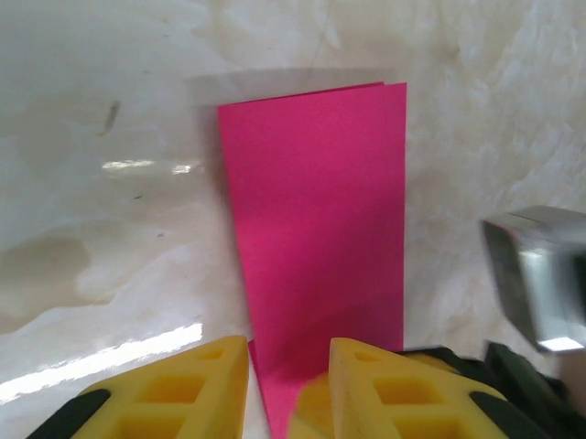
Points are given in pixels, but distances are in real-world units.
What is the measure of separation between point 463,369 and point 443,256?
106 millimetres

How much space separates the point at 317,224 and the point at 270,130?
4.4cm

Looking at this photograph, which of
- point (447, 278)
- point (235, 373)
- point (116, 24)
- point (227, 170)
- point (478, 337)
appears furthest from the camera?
point (478, 337)

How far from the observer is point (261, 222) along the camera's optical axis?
141mm

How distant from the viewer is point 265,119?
13.2 cm

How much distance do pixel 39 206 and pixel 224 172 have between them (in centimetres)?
6.0

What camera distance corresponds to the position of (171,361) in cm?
7.5

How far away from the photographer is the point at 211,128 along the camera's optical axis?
13.0 cm

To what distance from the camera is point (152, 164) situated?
122 millimetres

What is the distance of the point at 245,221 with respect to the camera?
0.138 metres

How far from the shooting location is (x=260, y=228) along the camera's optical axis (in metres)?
0.141

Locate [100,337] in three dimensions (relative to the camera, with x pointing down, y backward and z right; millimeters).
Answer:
(40, -124, -65)

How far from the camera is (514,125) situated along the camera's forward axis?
0.239 m

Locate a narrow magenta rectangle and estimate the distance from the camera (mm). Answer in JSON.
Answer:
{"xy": [316, 210], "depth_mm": 152}

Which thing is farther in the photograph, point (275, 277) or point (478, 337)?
point (478, 337)

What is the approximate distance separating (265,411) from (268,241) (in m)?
0.086

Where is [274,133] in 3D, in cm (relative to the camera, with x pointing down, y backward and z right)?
(-3.3, -13.5, -0.5)

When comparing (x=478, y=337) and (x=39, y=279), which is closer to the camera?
(x=39, y=279)
